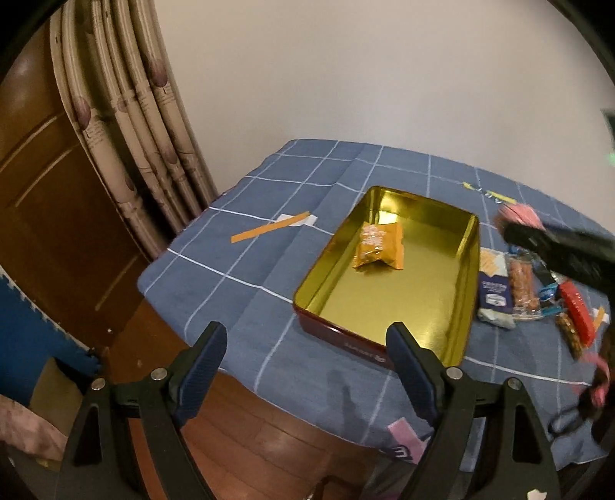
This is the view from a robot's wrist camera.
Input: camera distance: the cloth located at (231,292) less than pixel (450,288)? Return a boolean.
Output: false
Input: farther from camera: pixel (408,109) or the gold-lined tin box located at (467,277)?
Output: pixel (408,109)
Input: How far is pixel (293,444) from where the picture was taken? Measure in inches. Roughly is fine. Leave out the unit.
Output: 23
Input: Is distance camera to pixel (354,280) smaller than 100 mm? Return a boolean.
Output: false
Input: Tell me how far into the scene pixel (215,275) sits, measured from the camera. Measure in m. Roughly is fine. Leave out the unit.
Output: 0.34
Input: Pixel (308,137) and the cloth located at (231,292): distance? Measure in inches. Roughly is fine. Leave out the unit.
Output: 21
